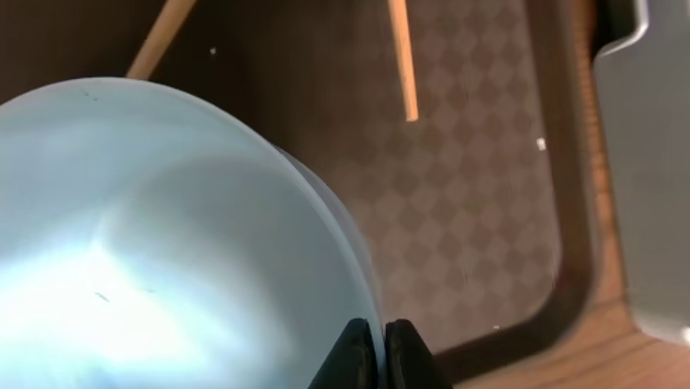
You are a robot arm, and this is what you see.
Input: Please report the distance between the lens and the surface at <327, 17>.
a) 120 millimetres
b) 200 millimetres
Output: b) 200 millimetres
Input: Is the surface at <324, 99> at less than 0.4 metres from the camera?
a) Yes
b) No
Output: a) Yes
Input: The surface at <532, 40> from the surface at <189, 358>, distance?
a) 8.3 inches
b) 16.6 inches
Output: a) 8.3 inches
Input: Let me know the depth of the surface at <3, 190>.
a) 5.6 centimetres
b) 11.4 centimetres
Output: b) 11.4 centimetres
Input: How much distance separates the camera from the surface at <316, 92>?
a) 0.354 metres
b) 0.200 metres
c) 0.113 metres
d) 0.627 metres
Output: b) 0.200 metres
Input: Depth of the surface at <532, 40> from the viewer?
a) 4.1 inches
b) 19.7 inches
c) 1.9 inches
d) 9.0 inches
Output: d) 9.0 inches
